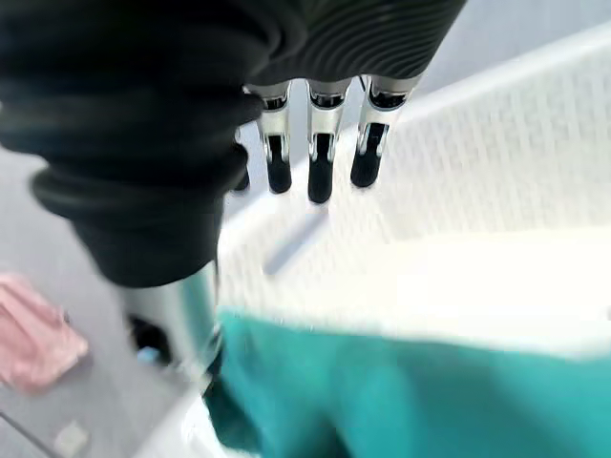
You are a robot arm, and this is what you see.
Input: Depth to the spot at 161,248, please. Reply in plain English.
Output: In this image, the depth of the spot at 161,248 is roughly 64 millimetres.
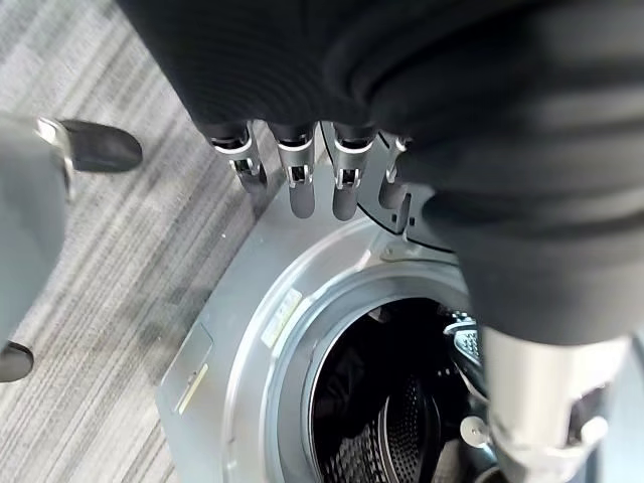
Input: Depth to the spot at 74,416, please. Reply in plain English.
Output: In this image, the depth of the spot at 74,416 is roughly 497 millimetres.
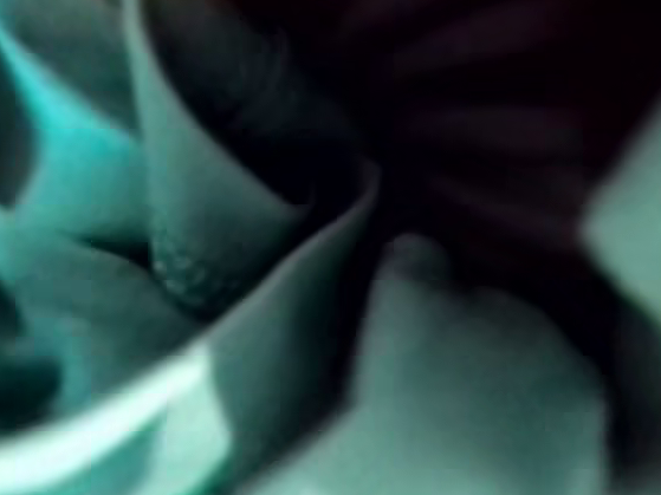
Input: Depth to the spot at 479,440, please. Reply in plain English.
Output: In this image, the depth of the spot at 479,440 is roughly 41 millimetres.
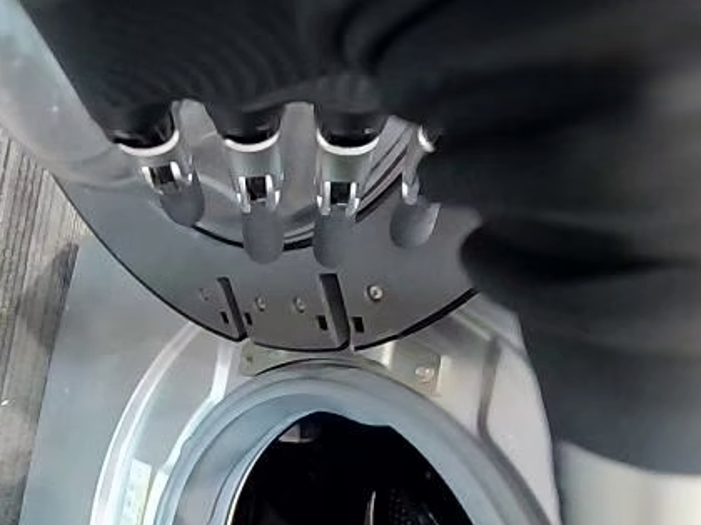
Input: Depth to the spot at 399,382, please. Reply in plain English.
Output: In this image, the depth of the spot at 399,382 is roughly 290 millimetres.
